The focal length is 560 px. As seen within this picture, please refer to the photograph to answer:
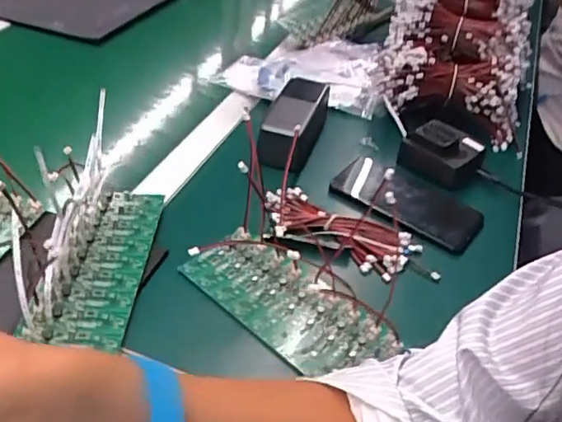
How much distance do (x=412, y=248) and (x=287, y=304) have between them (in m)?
0.142

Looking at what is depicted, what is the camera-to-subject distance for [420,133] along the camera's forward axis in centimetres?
62.9

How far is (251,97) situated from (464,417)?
52.6cm

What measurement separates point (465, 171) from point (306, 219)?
7.79 inches

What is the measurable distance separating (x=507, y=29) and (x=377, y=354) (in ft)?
1.596

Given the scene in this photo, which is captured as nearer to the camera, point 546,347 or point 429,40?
point 546,347

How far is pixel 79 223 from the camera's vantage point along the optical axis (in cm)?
50.9

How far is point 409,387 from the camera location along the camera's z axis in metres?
0.311

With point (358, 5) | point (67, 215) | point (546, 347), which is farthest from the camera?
point (358, 5)

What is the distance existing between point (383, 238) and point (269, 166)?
166 mm

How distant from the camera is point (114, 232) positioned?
52.3cm

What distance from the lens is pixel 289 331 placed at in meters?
0.462

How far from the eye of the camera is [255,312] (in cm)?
47.3

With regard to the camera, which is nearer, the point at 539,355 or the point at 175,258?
the point at 539,355

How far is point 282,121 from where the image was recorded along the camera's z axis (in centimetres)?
60.8

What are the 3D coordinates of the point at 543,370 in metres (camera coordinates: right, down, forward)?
(0.129, 0.079, 0.278)

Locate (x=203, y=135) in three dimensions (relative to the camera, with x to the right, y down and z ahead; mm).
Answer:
(-99, -97, 727)

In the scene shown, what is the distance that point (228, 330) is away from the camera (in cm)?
47.1

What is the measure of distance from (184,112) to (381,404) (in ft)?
1.708

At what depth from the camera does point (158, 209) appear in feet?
1.827

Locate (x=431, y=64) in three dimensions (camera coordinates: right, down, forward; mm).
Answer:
(187, -182, 700)

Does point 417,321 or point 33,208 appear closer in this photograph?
point 417,321

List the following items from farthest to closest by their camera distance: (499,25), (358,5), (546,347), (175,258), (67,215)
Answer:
1. (358,5)
2. (499,25)
3. (175,258)
4. (67,215)
5. (546,347)
